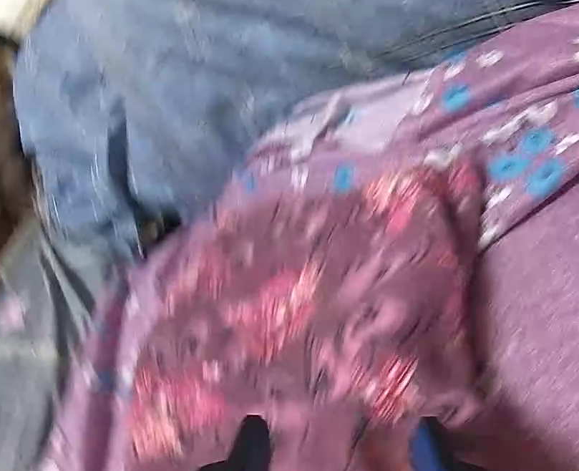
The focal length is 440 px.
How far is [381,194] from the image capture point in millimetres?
249

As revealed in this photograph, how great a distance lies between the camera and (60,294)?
23.02 inches

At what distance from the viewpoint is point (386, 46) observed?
39.7 cm

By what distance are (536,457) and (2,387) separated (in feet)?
2.004

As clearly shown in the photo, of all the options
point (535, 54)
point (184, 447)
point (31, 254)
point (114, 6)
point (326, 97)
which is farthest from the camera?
point (31, 254)

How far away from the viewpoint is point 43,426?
43.8cm

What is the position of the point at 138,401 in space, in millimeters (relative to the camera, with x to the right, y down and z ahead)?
(-95, 97, 244)

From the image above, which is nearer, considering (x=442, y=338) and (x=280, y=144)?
(x=442, y=338)

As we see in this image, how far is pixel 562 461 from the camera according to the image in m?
0.121

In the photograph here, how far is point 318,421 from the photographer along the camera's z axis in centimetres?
17.0

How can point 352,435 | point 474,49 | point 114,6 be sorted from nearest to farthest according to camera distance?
point 352,435, point 474,49, point 114,6

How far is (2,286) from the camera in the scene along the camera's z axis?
697 millimetres

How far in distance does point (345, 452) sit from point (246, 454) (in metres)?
0.070

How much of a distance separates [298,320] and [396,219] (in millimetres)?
74

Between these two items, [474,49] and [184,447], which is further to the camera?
[474,49]

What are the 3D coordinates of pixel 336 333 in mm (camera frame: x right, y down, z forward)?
(21, 44, 194)

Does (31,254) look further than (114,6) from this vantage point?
Yes

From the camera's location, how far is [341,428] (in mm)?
159

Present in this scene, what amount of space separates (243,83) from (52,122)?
37.9 cm

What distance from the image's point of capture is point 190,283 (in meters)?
0.303

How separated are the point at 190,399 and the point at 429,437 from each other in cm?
16.3

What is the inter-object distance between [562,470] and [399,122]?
293 mm

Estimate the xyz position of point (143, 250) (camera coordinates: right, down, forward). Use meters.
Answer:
(-0.211, 0.016, 0.613)
